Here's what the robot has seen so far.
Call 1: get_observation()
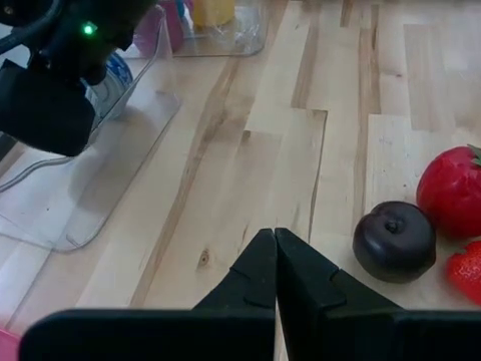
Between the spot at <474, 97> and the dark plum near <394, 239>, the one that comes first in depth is the dark plum near <394, 239>.
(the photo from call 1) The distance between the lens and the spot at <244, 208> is 0.30 m.
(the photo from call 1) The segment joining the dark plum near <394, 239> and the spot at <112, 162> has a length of 0.29 m.
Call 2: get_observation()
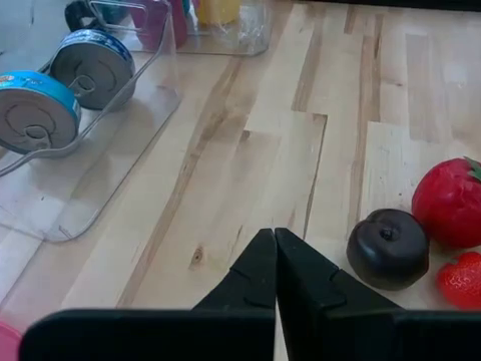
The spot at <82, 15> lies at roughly 0.51 m from the camera.
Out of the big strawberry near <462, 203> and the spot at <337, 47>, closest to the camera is the big strawberry near <462, 203>.
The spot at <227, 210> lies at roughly 0.30 m from the camera.
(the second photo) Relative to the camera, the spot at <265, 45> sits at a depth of 0.46 m.
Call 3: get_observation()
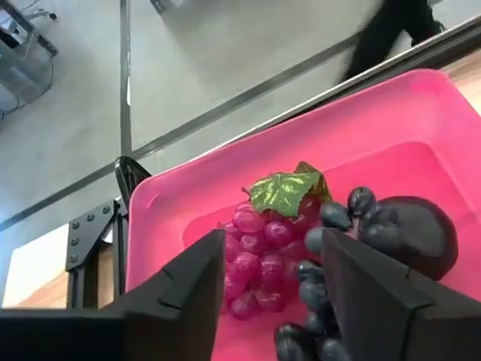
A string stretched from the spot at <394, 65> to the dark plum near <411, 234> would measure 0.19 m.
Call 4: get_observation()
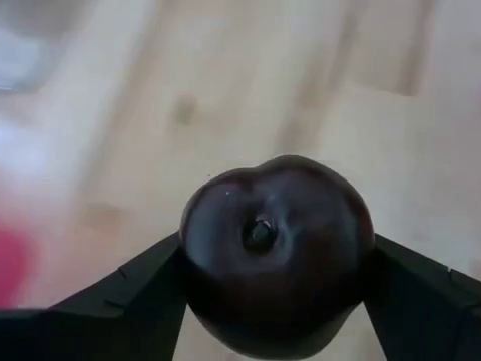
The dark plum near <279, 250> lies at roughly 0.08 m from the camera.
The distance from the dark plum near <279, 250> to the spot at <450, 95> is 0.16 m.
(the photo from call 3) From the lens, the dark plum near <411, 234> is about 0.19 m away.
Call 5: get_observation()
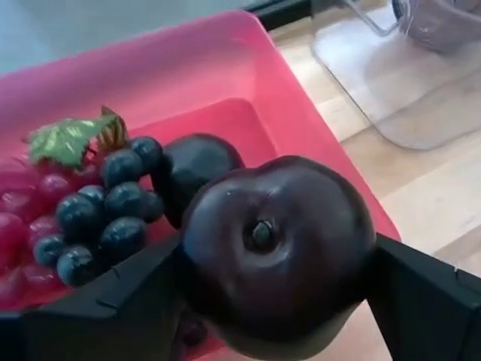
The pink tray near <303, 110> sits 0.17 m from the camera.
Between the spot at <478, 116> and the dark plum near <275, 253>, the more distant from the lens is the spot at <478, 116>.
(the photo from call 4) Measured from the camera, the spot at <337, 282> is 0.08 m away.
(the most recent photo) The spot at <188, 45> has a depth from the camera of 0.22 m.
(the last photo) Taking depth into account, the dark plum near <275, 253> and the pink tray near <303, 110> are 0.11 m apart.
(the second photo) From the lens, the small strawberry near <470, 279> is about 0.22 m away.
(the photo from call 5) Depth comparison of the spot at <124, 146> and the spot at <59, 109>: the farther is the spot at <59, 109>.
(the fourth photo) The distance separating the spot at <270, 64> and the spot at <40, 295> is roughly 0.19 m.
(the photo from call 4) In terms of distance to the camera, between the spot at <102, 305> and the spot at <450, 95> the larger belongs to the spot at <450, 95>.
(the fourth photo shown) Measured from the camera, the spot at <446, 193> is 0.17 m away.
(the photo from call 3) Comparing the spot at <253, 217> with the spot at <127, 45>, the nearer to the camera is the spot at <253, 217>.
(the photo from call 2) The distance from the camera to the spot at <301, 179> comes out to 0.32 m.
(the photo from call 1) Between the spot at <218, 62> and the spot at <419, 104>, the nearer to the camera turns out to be the spot at <419, 104>.
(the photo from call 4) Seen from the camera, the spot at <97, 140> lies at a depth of 0.20 m.
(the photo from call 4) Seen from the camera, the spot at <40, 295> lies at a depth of 0.18 m.
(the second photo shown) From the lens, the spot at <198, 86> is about 0.42 m away.
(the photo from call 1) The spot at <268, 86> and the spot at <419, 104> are 0.17 m apart.
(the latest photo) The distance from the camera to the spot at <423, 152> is 0.23 m.
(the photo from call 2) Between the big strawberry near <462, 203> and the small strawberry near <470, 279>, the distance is 0.05 m.
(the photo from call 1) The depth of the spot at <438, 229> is 0.26 m.
